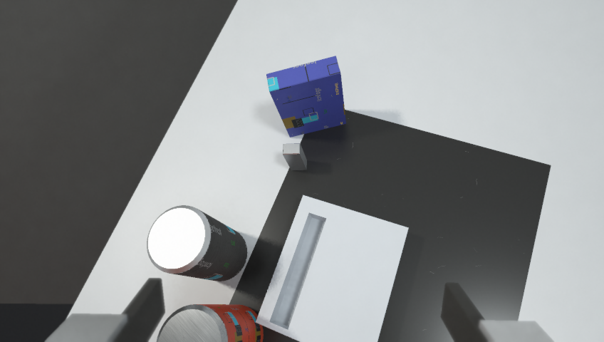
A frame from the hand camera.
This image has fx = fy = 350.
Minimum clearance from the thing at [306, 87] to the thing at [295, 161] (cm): 3.5
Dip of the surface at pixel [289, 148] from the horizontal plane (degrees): 0
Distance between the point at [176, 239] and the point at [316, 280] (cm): 15.5
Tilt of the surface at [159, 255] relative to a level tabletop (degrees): 0
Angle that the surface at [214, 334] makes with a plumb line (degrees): 90
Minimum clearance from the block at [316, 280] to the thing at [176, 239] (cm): 4.6
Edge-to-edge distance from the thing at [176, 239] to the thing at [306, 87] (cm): 14.7
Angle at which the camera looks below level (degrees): 67
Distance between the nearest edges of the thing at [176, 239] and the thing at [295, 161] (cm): 10.7
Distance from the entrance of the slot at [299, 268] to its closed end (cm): 2.5
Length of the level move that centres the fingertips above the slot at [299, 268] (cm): 6.3
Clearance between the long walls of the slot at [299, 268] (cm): 2.2
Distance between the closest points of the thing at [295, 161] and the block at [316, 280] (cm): 4.4
